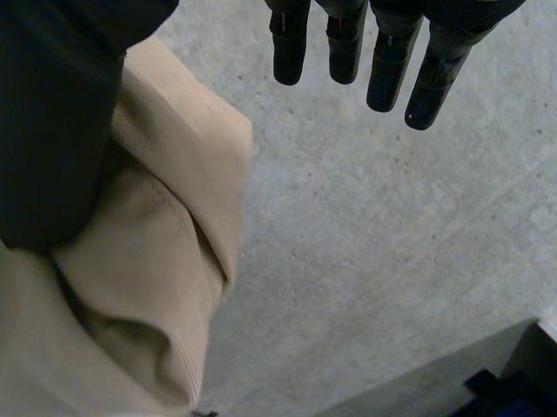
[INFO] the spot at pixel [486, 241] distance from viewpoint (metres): 0.732
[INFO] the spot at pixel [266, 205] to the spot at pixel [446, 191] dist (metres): 0.341
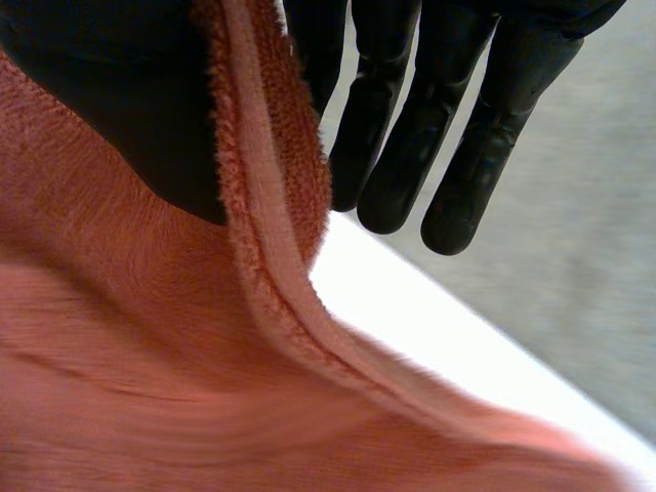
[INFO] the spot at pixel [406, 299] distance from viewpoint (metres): 0.432
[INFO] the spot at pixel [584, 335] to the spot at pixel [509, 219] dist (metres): 0.158
